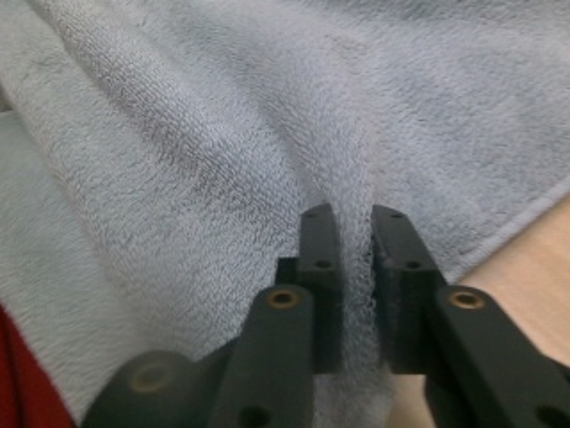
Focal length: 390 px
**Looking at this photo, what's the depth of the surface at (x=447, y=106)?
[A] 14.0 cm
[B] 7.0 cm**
[A] 14.0 cm

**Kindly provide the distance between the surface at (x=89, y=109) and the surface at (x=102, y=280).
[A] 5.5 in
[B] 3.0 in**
[B] 3.0 in

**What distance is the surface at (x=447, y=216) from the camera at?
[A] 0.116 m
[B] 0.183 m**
[A] 0.116 m

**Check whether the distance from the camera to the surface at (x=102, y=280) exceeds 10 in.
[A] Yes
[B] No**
[B] No

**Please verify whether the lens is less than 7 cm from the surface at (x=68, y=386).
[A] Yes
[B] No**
[B] No

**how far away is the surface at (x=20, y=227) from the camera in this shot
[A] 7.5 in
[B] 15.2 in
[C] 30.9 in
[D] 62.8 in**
[A] 7.5 in

